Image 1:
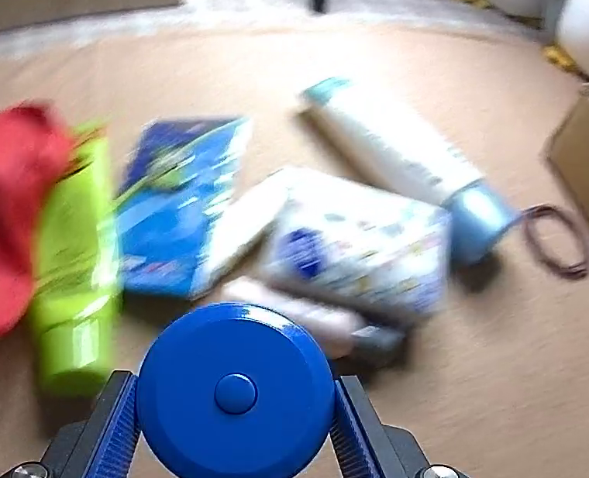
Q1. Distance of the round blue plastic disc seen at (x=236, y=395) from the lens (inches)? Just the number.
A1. 4.0

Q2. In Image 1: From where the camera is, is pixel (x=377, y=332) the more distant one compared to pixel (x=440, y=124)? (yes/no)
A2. no

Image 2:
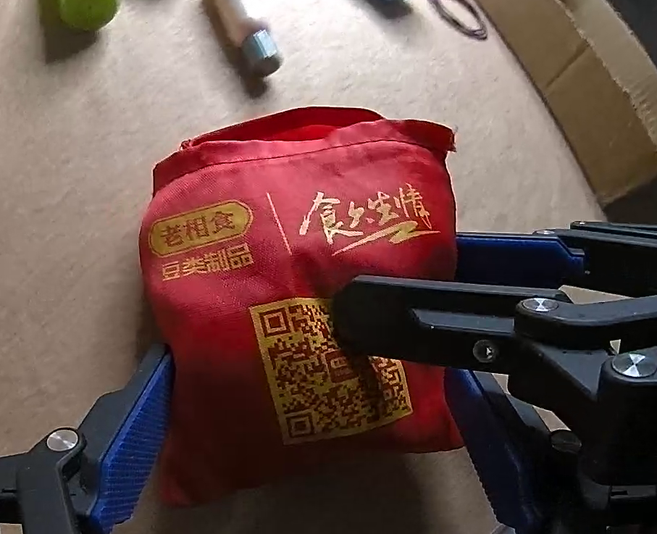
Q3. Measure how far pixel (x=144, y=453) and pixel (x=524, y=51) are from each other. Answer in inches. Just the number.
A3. 14.3

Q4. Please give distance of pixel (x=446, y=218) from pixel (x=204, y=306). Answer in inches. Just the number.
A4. 3.0

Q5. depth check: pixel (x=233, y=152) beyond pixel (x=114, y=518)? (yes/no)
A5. yes

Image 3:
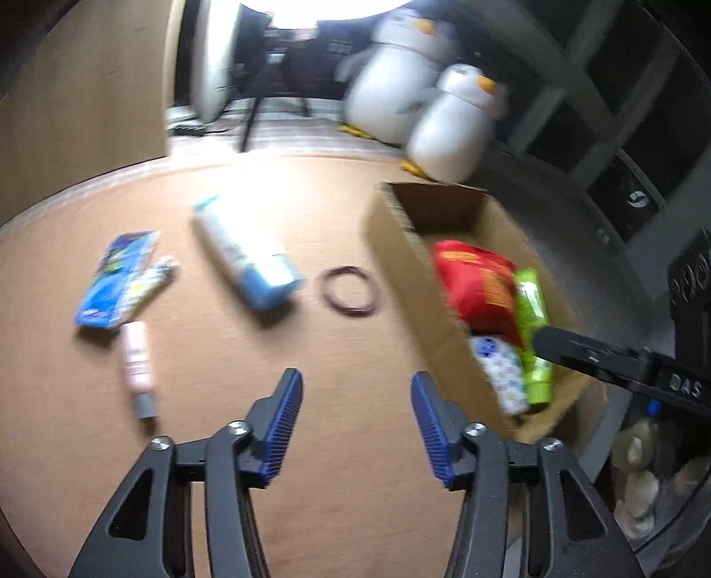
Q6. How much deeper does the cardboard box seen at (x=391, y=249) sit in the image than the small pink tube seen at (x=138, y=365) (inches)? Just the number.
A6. 3.8

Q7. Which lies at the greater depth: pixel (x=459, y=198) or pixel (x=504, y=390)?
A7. pixel (x=459, y=198)

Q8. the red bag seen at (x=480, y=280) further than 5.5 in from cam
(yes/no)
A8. yes

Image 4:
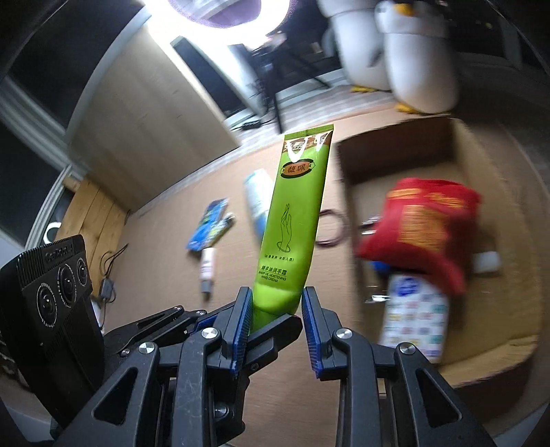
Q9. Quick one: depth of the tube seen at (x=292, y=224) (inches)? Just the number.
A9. 4.2

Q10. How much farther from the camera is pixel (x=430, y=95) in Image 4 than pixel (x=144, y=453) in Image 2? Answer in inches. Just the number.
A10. 4.2

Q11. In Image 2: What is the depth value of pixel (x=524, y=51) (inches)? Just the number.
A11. 11.9

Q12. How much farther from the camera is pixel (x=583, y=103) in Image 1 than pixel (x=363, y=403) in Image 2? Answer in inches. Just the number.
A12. 5.7

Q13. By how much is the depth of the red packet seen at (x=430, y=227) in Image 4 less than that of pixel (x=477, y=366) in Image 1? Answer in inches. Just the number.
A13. 2.7

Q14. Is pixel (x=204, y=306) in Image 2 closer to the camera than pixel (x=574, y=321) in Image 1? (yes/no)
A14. yes

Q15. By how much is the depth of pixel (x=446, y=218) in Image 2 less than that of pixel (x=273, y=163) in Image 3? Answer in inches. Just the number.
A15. 7.2

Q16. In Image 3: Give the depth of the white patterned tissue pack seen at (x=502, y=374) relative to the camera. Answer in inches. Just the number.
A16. 8.1

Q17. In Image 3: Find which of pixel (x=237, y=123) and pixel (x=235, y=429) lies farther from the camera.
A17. pixel (x=237, y=123)

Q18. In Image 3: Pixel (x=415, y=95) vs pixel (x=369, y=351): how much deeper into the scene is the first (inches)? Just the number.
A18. 3.8

